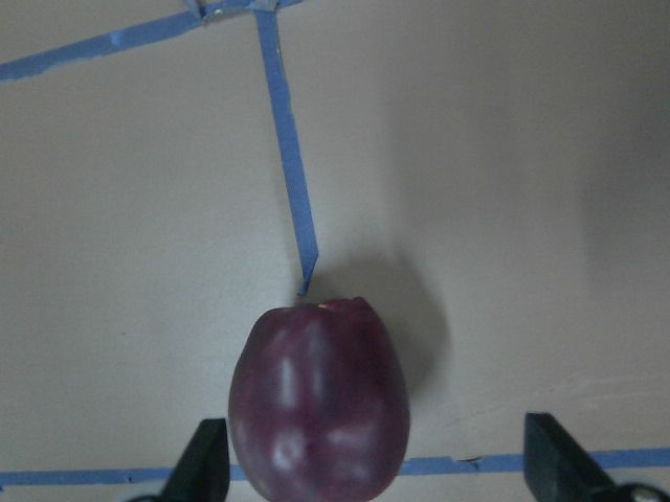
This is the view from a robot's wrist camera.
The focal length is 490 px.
- the spot at pixel 106,234 range from camera: 260mm
- the spot at pixel 76,366 range from camera: 282mm
- the spot at pixel 447,235 range from camera: 225mm
- the spot at pixel 448,268 range from camera: 228mm
- the spot at pixel 205,473 range from camera: 123mm
- the spot at pixel 89,83 range from camera: 244mm
- true distance the spot at pixel 106,234 to the spot at pixel 89,83: 78mm
- direct distance the spot at pixel 641,460–the spot at pixel 448,268: 128mm
